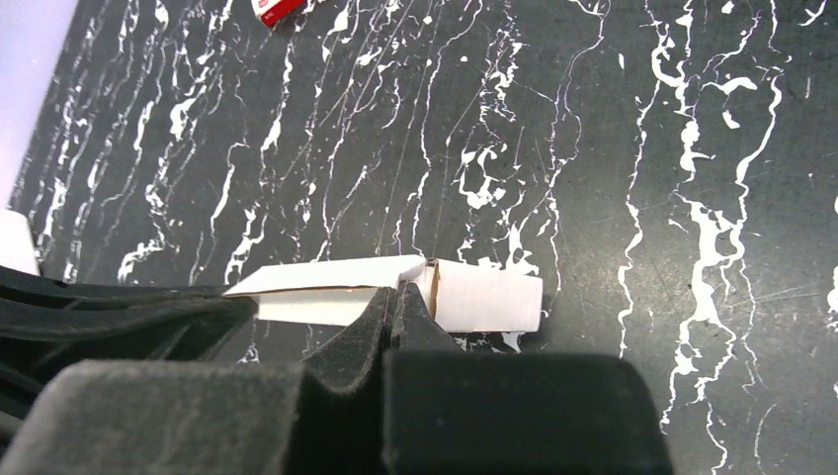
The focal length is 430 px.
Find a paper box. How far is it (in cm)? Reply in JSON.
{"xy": [481, 299], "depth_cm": 19.4}
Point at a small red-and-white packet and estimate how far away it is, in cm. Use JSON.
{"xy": [269, 19], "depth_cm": 37.6}
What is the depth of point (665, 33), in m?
0.249
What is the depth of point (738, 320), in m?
0.210
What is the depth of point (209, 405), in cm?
3.1
